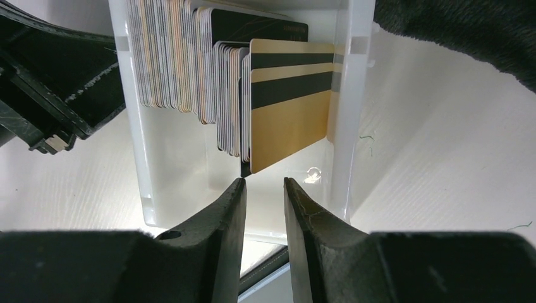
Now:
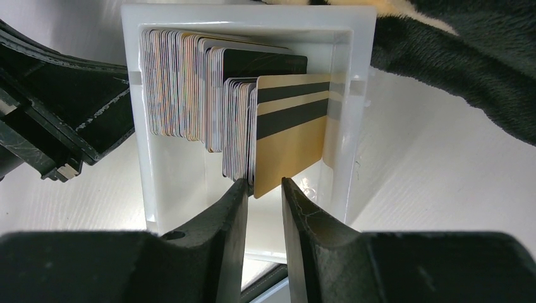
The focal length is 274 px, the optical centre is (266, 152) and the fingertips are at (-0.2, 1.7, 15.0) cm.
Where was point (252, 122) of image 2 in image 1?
[246, 90]
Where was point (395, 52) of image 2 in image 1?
[415, 6]
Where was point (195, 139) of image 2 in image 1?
[187, 111]
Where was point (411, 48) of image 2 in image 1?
[434, 1]
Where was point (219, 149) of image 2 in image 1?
[213, 120]
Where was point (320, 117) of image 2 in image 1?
[323, 91]
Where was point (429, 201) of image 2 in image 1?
[449, 180]
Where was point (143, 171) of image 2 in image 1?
[136, 146]
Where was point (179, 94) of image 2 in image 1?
[168, 60]
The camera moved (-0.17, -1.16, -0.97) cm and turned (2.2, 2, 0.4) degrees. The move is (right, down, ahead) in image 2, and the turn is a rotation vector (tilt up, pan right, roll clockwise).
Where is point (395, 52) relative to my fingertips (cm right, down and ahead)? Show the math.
Match in image 1: (415, 6)
Lens distortion: small
Corrected for the turn = (415, 6) rotated by (-2.2, -2, -0.4) degrees = (399, 21)
Shift in y = 21 - 52 = -31 px
Pixels from centre = 21 - 152 = -131 px
Depth = (focal length * move down - pixels from centre * move ahead) / shift = (274 * (-1.16) - (-131) * (-0.97)) / (-31) = (-317.84 - 127.07) / (-31) = -444.91 / (-31) = 14.4 cm
Right of the camera = (x - centre x) * depth / focal length = (395 - 266) * 14.4 / 274 = 6.8 cm
Down from the camera = (y - centre y) * depth / focal length = (52 - 152) * 14.4 / 274 = -5.3 cm
Offset = (right, down, depth) - fingertips = (6.8, -5.3, 14.4) - (-0.2, 1.7, 15.0) = (7.0, -7.0, -0.6) cm
Between the fingers? no
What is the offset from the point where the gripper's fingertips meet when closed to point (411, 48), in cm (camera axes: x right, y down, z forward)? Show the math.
Match in image 1: (434, 1)
Lens distortion: small
Corrected for the turn = (434, 1) rotated by (-2.2, -2, -0.4) degrees = (417, 16)
Shift in y = 16 - 48 = -32 px
Pixels from centre = 16 - 152 = -136 px
Depth = (focal length * move down - pixels from centre * move ahead) / shift = (274 * (-1.16) - (-136) * (-0.97)) / (-32) = (-317.84 - 131.92) / (-32) = -449.76 / (-32) = 14.1 cm
Right of the camera = (x - centre x) * depth / focal length = (411 - 266) * 14.1 / 274 = 7.5 cm
Down from the camera = (y - centre y) * depth / focal length = (48 - 152) * 14.1 / 274 = -5.4 cm
Offset = (right, down, depth) - fingertips = (7.5, -5.4, 14.1) - (-0.2, 1.7, 15.0) = (7.7, -7.1, -0.9) cm
Between the fingers? no
